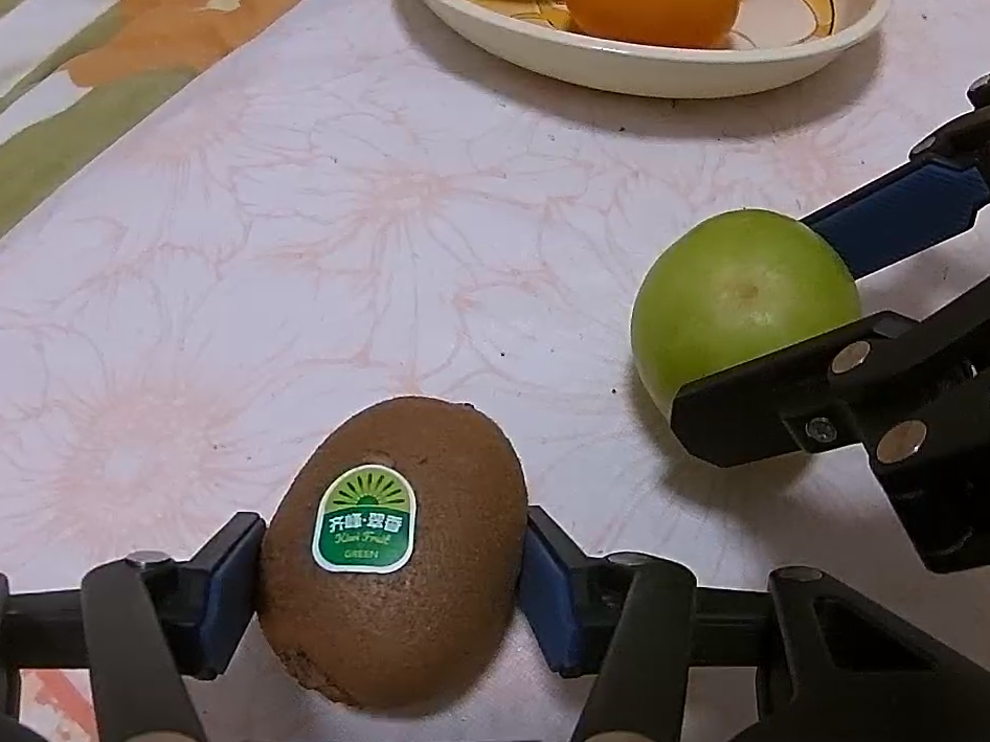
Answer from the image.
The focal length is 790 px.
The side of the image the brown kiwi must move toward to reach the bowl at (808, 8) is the right.
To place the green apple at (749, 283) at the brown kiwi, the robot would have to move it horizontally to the left in the image.
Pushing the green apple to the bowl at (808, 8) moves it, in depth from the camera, farther
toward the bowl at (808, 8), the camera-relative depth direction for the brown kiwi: farther
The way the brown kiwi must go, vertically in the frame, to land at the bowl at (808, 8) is up.
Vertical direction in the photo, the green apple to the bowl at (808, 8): up.
